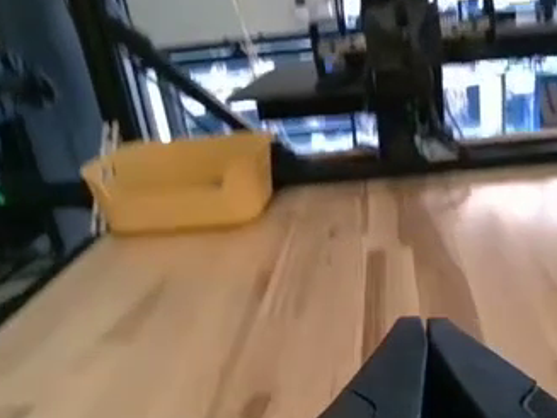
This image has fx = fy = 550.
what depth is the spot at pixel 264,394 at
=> 36.0 cm.
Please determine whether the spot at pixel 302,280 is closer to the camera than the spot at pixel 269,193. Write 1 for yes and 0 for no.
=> 1
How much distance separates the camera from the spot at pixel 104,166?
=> 71.8 cm.
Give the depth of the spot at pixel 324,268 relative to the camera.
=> 51.7 cm.
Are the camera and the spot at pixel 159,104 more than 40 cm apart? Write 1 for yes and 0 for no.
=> 1
